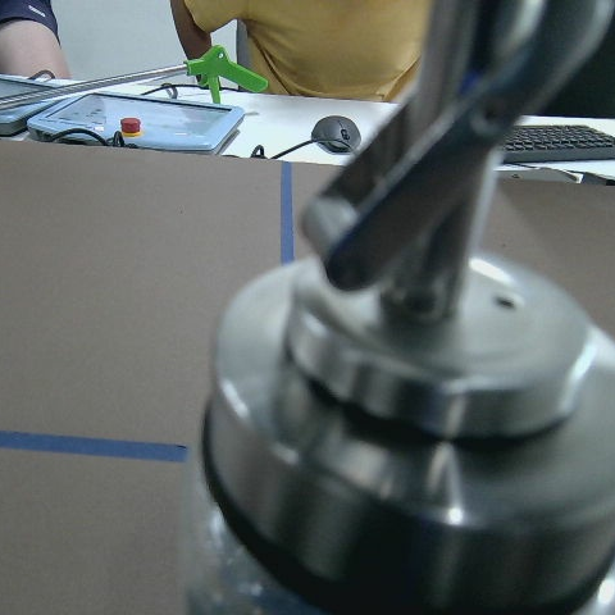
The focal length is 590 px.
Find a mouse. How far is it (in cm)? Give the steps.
Pixel: (335, 127)
Edges: (311, 134), (359, 134)
Size in pixels = 359 − 311 = 48 px
Actual size ≈ 7.6 cm
Distance = focal length × actual size ÷ size in pixels = 590 × 7.6 ÷ 48 = 93.4 cm
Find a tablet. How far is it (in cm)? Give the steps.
Pixel: (169, 124)
Edges: (38, 113), (236, 129)
Size in pixels = √((236 − 38)² + (129 − 113)²) = 199 px
Actual size ≈ 30.9 cm
Distance = focal length × actual size ÷ size in pixels = 590 × 30.9 ÷ 199 = 91.6 cm
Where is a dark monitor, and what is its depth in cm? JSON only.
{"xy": [609, 89], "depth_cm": 68.5}
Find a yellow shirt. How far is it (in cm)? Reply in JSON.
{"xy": [315, 48], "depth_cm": 126.7}
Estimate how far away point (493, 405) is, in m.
0.076
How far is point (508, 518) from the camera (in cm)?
7.7
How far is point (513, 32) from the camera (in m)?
0.062
